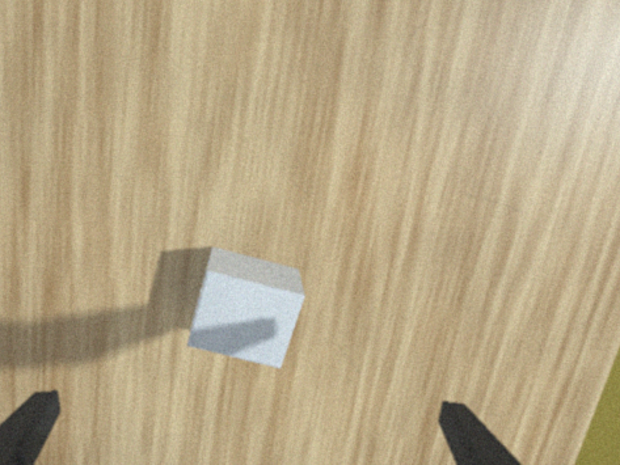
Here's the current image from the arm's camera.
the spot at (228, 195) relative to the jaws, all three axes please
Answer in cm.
left by 1.1, then up by 2.9, then forward by 8.8
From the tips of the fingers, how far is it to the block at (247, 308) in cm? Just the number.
5.7
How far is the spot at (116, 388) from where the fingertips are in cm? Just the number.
11.6
